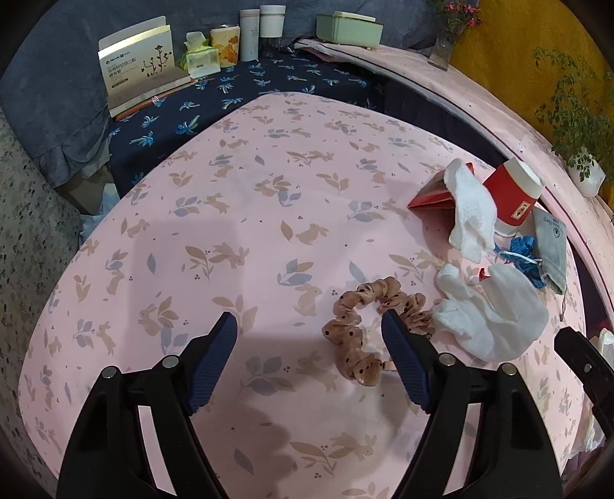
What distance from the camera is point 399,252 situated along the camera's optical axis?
18.4 cm

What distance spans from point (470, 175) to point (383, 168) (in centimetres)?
10.6

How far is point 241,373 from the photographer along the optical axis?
0.422 feet

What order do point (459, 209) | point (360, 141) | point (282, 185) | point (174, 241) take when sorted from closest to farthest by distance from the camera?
1. point (459, 209)
2. point (174, 241)
3. point (282, 185)
4. point (360, 141)

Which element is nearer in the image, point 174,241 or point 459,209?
point 459,209

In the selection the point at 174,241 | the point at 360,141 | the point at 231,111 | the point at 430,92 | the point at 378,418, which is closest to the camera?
the point at 378,418

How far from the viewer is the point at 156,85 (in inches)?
13.87

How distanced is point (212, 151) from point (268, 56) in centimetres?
63.1

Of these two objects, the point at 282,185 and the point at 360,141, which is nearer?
the point at 282,185

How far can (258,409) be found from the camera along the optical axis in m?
0.12

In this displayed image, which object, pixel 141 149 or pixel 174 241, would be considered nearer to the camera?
pixel 174 241

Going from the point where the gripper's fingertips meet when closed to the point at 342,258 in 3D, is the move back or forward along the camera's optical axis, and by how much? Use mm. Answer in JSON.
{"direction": "forward", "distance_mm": 48}

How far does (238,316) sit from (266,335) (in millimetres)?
23

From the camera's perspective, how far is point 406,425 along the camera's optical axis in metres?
0.11

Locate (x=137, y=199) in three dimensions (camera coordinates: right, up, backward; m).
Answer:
(-0.181, 0.053, -0.200)

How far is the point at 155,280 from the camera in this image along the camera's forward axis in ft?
0.51

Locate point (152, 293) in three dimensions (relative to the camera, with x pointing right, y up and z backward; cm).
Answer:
(-11.8, -3.3, -15.0)

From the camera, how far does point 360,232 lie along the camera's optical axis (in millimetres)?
193

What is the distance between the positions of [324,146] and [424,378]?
25.8 cm

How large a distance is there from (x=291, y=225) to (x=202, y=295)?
9.0 centimetres

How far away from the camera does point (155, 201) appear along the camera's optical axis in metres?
0.20

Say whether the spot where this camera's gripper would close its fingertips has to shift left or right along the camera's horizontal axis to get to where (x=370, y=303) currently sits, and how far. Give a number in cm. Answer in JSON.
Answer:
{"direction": "right", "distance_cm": 4.2}

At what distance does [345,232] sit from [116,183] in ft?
1.24

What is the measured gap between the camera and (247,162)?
23.8 centimetres

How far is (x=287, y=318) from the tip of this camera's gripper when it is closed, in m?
0.03

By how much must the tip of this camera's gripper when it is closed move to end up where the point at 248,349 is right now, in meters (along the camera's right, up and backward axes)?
(-0.037, -0.029, -0.007)

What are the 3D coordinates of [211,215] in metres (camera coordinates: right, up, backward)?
(-0.085, 0.029, -0.194)
